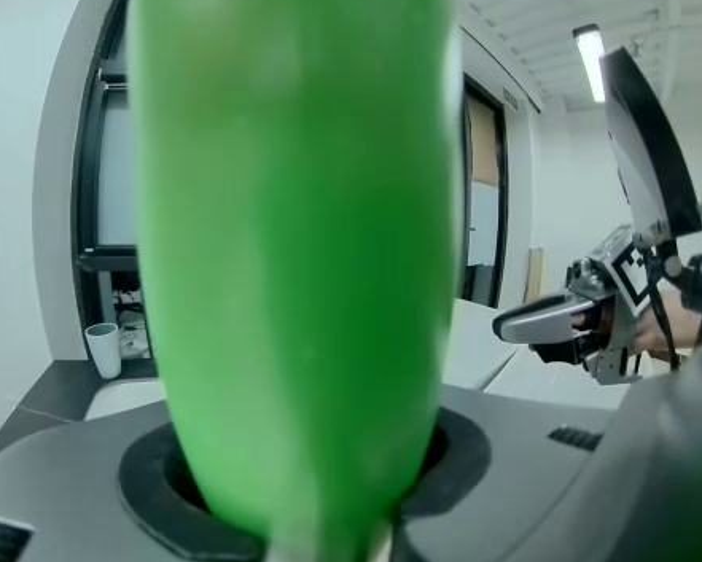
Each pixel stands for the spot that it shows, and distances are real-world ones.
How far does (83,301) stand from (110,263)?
223 mm

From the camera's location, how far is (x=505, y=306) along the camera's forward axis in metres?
2.674

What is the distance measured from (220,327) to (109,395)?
2.122 feet

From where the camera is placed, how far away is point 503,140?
233.3 centimetres

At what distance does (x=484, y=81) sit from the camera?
1846 millimetres

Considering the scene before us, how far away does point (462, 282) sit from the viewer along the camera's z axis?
224.0cm

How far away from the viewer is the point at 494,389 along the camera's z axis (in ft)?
3.026

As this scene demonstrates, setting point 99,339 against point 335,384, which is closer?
point 335,384

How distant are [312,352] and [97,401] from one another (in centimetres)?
64.2

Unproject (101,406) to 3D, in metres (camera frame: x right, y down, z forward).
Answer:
(-0.497, 0.289, 0.311)

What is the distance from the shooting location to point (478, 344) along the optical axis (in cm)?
131.9

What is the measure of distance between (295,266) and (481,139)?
2838 mm

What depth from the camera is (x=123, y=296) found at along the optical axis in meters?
1.880

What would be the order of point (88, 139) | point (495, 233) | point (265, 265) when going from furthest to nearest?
1. point (495, 233)
2. point (88, 139)
3. point (265, 265)

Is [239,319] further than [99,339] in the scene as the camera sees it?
No

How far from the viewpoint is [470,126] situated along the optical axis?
193.8cm

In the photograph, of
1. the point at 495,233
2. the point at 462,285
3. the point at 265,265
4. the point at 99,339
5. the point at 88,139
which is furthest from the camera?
the point at 495,233

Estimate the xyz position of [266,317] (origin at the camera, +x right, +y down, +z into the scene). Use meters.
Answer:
(-0.012, 0.006, 0.033)

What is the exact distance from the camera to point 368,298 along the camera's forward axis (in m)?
0.036

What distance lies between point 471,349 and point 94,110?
211.0 cm

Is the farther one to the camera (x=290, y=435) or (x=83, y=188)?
(x=83, y=188)

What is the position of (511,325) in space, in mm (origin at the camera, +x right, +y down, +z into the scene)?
(172, 50, 244)

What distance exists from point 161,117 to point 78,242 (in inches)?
46.31
